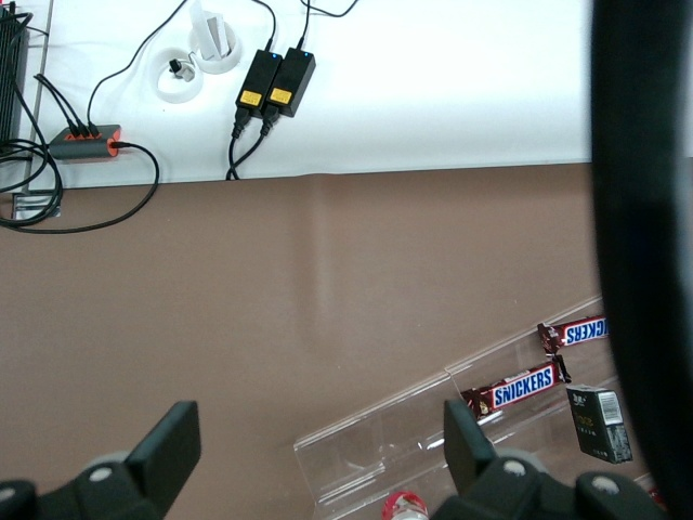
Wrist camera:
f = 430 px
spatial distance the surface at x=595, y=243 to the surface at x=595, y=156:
5.7 inches
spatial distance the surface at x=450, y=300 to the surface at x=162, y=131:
19.8 inches
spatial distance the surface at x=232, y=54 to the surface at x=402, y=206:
14.1 inches
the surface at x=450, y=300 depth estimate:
23.9 inches
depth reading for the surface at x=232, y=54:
26.8 inches
